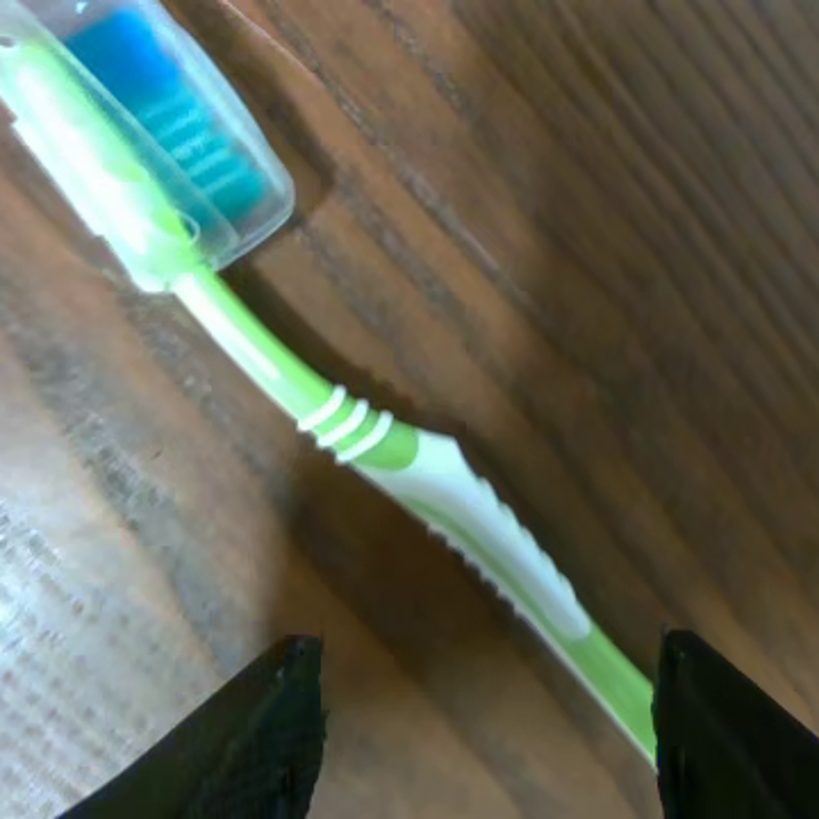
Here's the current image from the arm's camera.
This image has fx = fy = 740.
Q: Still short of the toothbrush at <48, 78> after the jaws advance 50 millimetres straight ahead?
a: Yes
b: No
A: b
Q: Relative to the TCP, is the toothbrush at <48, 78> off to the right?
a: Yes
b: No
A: b
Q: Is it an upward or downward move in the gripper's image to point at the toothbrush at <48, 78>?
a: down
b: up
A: b
